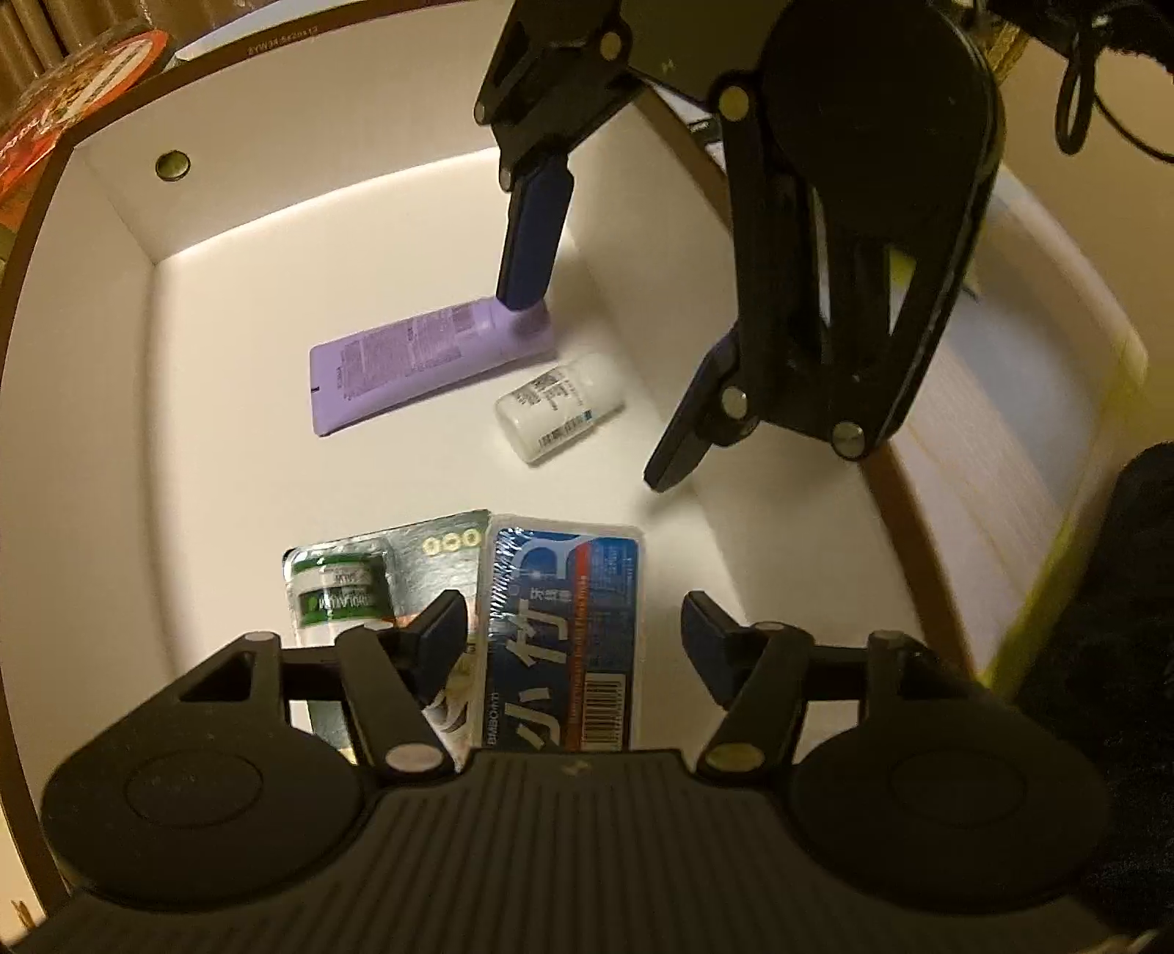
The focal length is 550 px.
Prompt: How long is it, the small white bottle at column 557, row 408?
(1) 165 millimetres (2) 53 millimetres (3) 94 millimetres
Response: 2

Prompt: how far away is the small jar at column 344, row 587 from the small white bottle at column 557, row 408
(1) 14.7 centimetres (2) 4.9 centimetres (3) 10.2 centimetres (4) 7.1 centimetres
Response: 3

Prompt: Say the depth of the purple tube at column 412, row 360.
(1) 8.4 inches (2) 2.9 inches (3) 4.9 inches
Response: 1

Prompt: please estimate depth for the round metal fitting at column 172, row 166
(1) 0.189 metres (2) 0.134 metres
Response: 1

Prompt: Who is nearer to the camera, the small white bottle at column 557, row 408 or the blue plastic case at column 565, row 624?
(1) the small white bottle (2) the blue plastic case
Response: 2

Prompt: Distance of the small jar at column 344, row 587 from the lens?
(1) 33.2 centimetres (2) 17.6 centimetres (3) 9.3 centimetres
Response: 2

